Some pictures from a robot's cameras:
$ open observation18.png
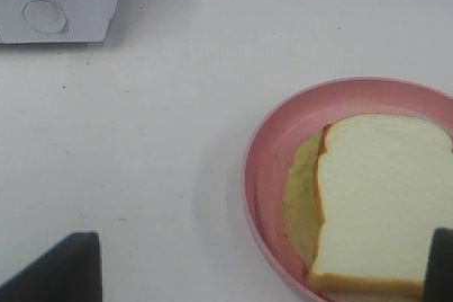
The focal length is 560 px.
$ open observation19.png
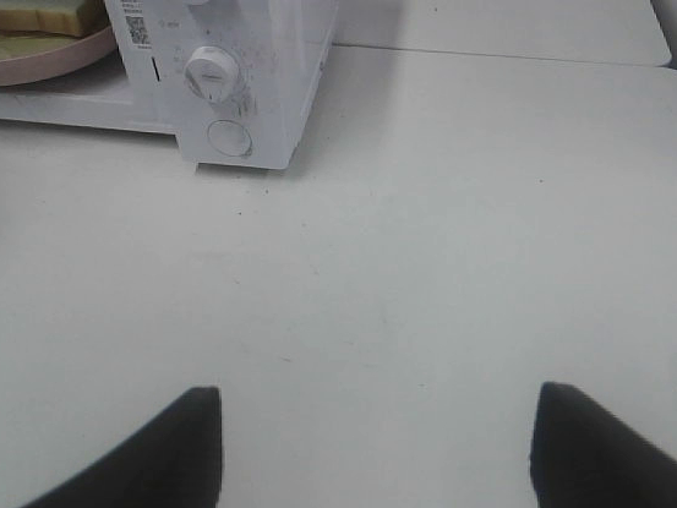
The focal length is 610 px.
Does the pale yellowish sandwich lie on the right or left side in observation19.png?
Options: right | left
left
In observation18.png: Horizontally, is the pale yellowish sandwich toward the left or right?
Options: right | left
right
